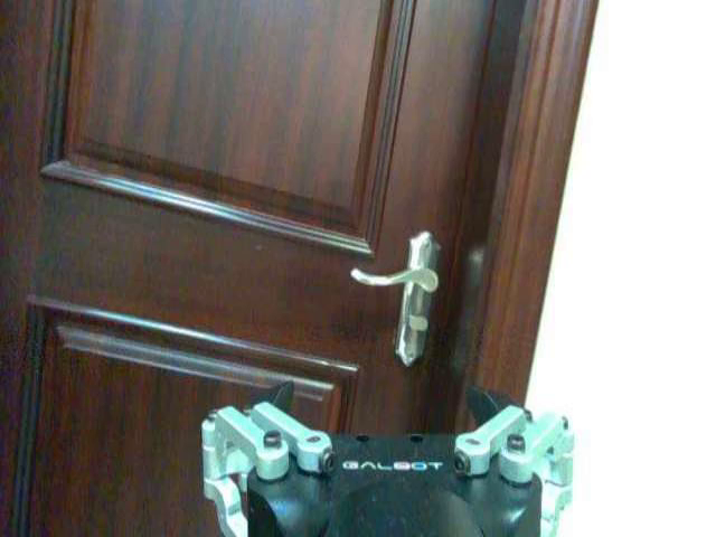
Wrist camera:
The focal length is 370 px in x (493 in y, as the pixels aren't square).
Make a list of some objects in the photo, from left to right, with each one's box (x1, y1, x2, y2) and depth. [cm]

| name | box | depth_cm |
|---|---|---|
| brown wooden door | [13, 0, 535, 535] | 50.1 |
| silver door handle | [350, 232, 440, 366] | 49.5 |

